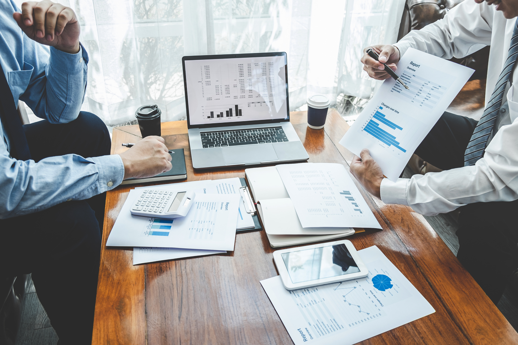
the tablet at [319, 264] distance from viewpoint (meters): 0.920
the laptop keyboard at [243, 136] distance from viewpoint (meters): 1.321
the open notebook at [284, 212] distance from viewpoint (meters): 1.015
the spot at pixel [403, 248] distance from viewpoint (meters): 0.988
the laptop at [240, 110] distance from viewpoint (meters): 1.351
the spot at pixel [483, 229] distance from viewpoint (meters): 1.112
